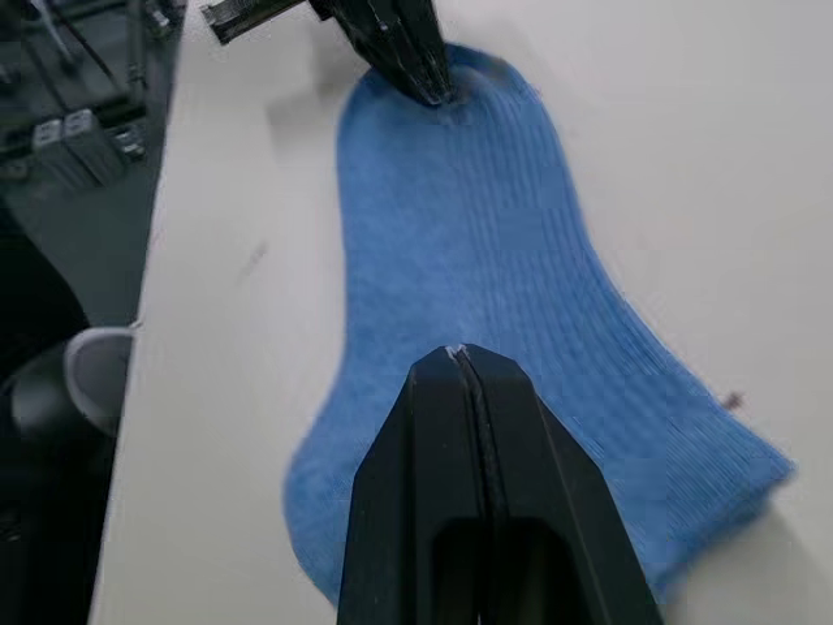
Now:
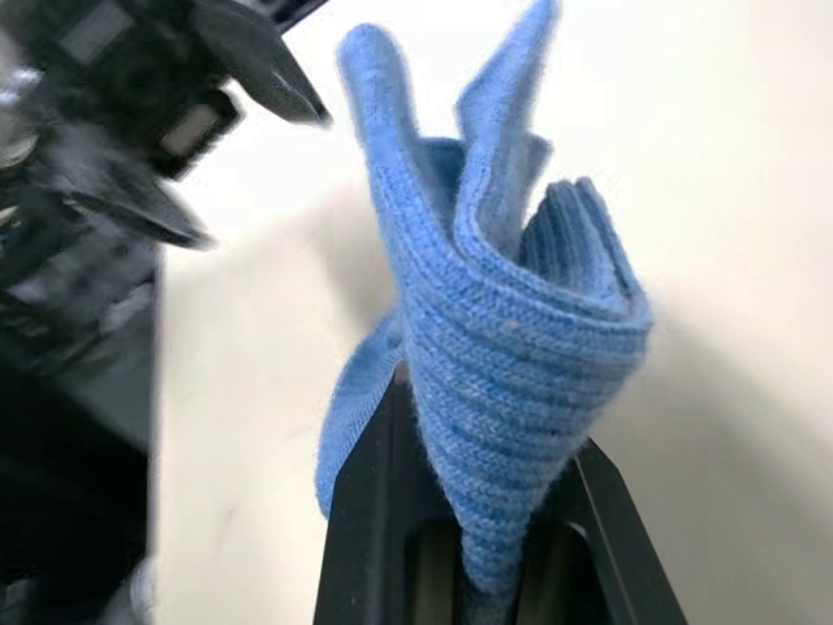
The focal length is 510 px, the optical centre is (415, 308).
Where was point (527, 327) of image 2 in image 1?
moved
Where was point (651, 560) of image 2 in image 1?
on the gripper
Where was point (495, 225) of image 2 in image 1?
moved
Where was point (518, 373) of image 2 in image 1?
moved
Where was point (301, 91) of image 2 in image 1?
out of view
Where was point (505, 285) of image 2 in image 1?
moved
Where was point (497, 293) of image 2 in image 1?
moved
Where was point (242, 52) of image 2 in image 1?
out of view
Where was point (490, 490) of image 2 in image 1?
moved
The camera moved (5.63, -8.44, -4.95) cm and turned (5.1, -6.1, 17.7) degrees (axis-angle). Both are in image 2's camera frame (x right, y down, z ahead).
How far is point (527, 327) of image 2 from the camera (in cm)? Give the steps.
In image 1: it moved, so can't triangulate
Estimated depth ≈ 5.1 cm
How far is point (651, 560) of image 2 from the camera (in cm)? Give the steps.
In image 1: it moves with the camera, so can't triangulate
Estimated depth ≈ 5.7 cm
